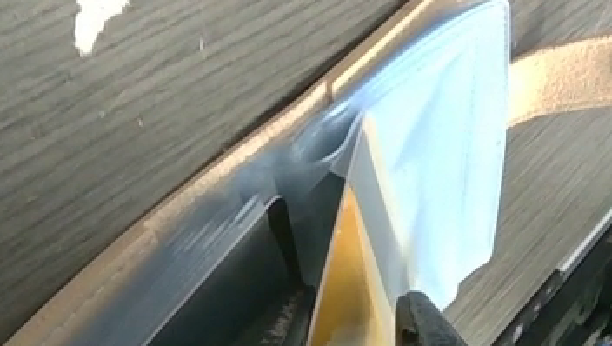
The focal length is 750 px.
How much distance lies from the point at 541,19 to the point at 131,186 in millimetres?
139

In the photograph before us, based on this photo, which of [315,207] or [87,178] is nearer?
[87,178]

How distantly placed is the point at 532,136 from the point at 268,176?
0.434 ft

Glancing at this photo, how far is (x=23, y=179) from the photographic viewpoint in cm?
10.6

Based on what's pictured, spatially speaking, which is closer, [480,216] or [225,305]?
[225,305]

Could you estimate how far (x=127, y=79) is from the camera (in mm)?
113

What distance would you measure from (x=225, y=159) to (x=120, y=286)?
28 millimetres

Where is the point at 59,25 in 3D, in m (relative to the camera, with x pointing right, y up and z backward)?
(-0.032, 0.019, -0.101)

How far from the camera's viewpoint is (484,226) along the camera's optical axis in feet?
0.698

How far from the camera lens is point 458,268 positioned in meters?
0.211

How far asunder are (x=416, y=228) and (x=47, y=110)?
0.330 ft

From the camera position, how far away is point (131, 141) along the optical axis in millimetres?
118

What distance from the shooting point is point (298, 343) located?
11.9 cm

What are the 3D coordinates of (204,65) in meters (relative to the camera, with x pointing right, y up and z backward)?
(-0.016, 0.017, -0.123)

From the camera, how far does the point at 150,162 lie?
122 mm

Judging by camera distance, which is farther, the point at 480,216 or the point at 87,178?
the point at 480,216

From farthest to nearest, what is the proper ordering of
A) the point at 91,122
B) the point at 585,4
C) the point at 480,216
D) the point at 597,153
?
the point at 597,153 → the point at 585,4 → the point at 480,216 → the point at 91,122

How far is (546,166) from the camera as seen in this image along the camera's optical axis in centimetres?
26.0

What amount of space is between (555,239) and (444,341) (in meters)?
0.217

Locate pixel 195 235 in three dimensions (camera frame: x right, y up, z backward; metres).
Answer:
(-0.018, -0.010, -0.125)

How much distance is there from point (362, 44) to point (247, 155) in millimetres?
34

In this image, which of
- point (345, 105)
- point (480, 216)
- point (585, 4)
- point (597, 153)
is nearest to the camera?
point (345, 105)

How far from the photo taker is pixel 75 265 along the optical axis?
0.118m
